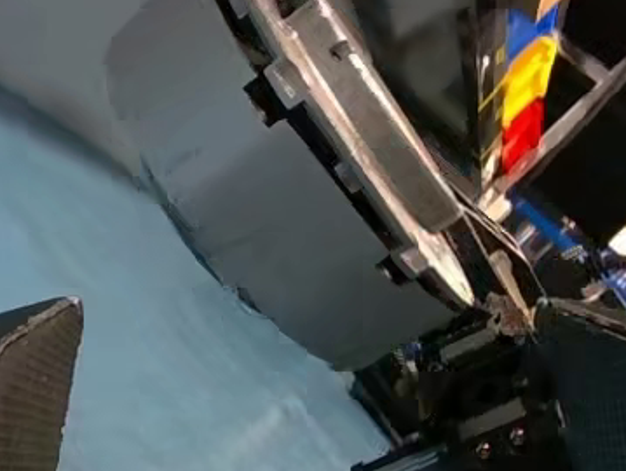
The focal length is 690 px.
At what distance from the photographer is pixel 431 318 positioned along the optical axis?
0.113 m

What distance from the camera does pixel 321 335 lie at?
0.368ft

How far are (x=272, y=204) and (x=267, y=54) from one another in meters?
0.023

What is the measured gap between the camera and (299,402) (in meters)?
0.598

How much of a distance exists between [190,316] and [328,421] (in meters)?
0.168

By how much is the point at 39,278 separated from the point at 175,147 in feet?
1.059

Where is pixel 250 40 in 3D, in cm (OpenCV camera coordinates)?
(-0.9, -2.9, 10.2)

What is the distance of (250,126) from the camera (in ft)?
0.320

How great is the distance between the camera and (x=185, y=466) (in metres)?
0.339

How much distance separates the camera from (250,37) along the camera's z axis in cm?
10.2

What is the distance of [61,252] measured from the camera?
0.450 m

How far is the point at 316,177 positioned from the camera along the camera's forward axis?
99mm

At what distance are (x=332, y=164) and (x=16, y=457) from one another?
5.7 cm

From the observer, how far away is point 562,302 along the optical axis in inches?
4.03

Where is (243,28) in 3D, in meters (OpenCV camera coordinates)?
(-0.010, -0.030, 0.102)

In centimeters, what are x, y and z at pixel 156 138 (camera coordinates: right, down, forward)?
(-2.3, -1.4, 10.1)
